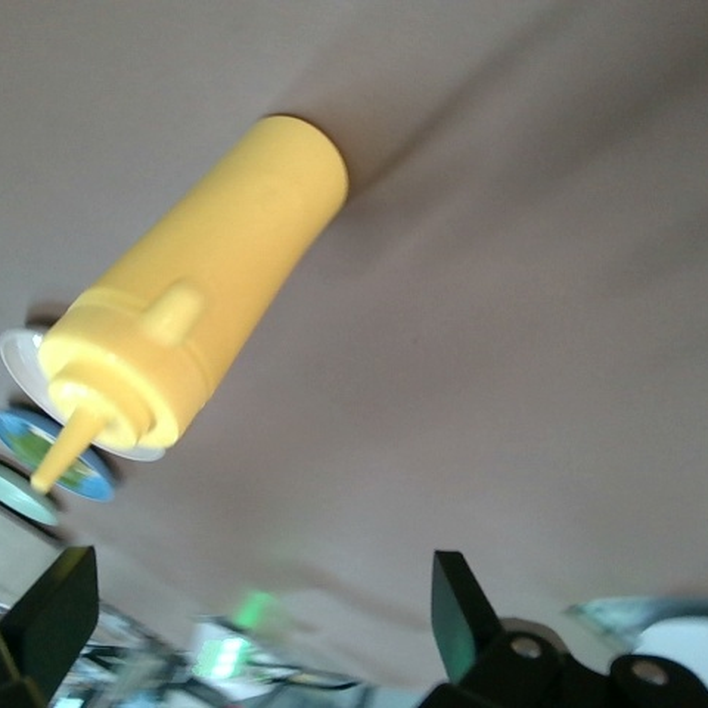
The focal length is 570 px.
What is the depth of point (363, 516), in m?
0.57
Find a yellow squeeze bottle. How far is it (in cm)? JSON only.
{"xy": [142, 350], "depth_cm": 19.0}
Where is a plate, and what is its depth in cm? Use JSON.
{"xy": [19, 345], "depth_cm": 57.1}
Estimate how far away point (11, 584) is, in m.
1.23
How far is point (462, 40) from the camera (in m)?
0.23
